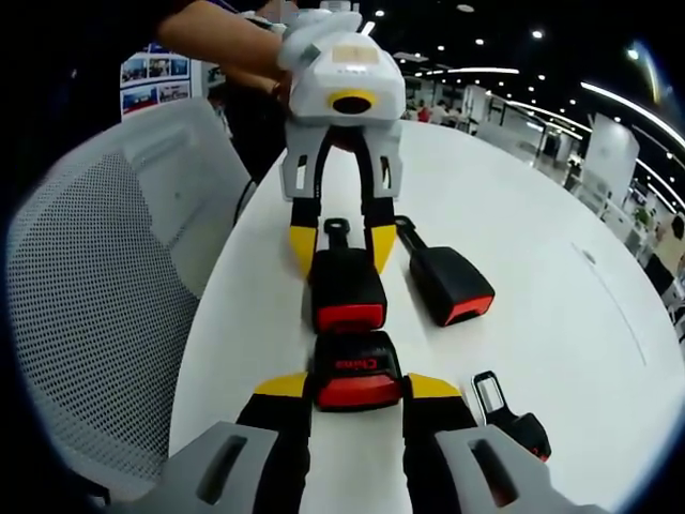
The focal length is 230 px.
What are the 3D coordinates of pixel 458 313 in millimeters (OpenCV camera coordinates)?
(83, 37, 156)

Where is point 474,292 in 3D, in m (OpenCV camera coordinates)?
(0.096, 0.021, 0.154)

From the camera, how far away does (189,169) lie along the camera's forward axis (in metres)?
0.243

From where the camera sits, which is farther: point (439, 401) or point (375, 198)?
point (375, 198)

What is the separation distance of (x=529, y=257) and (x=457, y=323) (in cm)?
18.4

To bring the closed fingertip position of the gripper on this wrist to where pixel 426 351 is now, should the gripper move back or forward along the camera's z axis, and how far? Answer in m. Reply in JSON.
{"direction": "forward", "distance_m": 0.025}

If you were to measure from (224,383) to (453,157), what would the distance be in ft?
2.406

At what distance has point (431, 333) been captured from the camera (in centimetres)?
16.2

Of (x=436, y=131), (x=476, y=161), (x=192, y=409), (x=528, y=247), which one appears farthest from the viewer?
(x=436, y=131)

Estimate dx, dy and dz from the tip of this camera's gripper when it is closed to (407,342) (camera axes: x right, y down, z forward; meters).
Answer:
(0.039, -0.005, 0.032)

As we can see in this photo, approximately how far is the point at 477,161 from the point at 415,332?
70.7 centimetres

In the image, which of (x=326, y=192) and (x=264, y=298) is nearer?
(x=264, y=298)

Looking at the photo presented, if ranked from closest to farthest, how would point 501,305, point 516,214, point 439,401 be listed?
point 439,401 < point 501,305 < point 516,214

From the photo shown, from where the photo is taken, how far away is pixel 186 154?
233 millimetres

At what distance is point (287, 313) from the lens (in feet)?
0.567

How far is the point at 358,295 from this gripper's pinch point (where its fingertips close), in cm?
4.8

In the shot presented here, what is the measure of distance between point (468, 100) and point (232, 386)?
6452 millimetres

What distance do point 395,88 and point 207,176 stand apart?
0.977 feet

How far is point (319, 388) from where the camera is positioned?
0.108m

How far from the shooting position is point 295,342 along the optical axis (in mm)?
154

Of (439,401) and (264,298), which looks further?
(264,298)

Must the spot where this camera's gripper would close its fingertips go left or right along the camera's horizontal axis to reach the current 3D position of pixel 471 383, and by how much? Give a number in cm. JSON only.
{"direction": "right", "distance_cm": 8.0}

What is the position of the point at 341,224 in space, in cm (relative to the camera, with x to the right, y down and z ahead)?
(-0.9, -4.7, 25.9)

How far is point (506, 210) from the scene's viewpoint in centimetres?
34.4

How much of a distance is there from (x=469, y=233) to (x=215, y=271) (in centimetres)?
30.6

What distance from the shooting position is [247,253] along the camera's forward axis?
0.224m

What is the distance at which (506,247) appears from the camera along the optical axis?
9.97 inches
